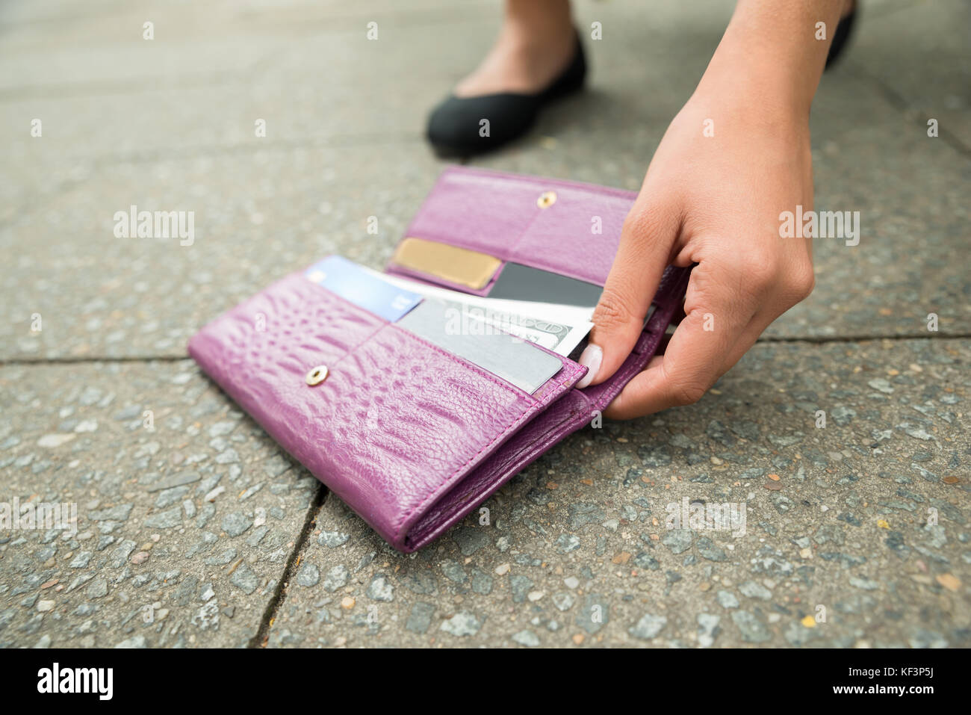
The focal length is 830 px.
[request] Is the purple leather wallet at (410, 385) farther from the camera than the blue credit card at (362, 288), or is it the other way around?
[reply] the blue credit card
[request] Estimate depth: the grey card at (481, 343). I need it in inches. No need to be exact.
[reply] approx. 18 in
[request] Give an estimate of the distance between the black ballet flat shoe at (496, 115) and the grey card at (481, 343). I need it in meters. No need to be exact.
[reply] approx. 0.41 m
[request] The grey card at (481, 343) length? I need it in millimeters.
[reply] approx. 85 mm
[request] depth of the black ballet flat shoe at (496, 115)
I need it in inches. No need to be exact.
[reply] approx. 31 in
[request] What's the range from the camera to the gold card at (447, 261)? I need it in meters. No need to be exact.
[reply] approx. 0.54 m
